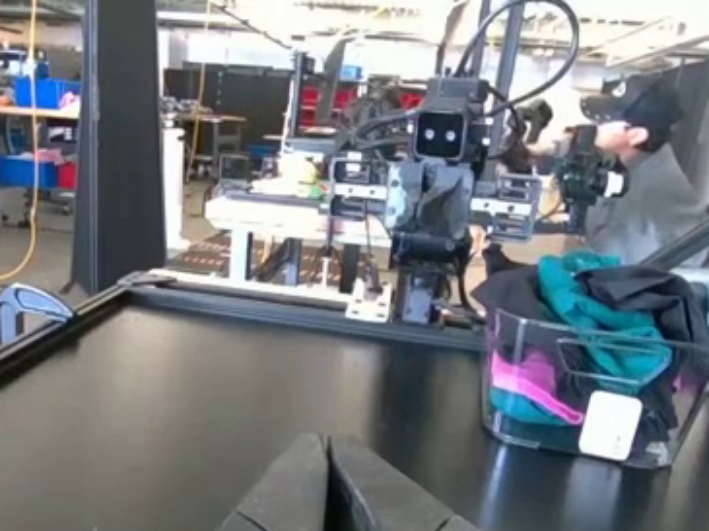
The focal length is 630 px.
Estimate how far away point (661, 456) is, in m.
0.495
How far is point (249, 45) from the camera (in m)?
4.549
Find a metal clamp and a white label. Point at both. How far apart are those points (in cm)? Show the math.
Metal clamp: pixel (24, 300), depth: about 69.5 cm
White label: pixel (610, 421), depth: about 49.2 cm
Difference across the image: about 55.2 cm
Depth difference = 69.5 - 49.2 = 20.3 cm
Distance = sqrt(difference across the image^2 + depth difference^2) = sqrt(55.2^2 + 20.3^2) = 58.8 cm
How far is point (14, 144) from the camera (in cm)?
528.6
